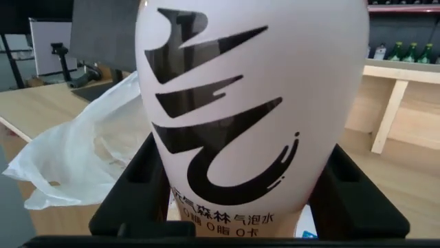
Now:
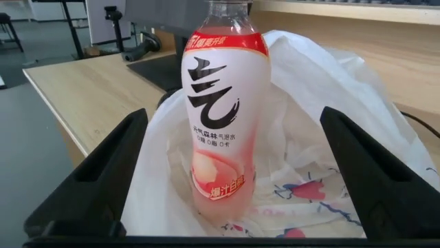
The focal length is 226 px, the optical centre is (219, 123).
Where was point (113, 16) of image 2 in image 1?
[59, 51]
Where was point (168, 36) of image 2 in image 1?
[106, 69]
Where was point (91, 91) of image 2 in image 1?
[41, 109]
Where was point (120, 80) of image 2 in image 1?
[65, 102]
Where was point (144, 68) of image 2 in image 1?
[85, 92]
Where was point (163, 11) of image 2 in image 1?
[99, 50]
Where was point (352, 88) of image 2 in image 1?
hidden
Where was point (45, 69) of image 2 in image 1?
out of view
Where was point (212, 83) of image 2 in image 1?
moved
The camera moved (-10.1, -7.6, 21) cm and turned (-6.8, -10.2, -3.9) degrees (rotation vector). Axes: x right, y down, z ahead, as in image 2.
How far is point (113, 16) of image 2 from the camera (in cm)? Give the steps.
Match in image 1: (59, 51)
Lens distortion: small
Corrected for the turn = (59, 51) rotated by (6.8, 10.2, 3.9) degrees = (113, 20)
Parallax in y = 20 - 16 = 4 px, too small to triangulate
Depth ≈ 91.9 cm
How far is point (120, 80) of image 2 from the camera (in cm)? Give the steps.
Match in image 1: (65, 102)
Lens distortion: small
Corrected for the turn = (65, 102) rotated by (6.8, 10.2, 3.9) degrees = (118, 69)
Parallax in y = 69 - 80 = -11 px
Pixels from centre = 69 - 123 = -54 px
Depth = (focal length · move down - pixels from centre · move ahead) / parallax = (226 · (-7.6) - (-54) · 21) / (-11) = (-1717.6 - (-1134)) / (-11) = -583.6 / (-11) = 53.1 cm
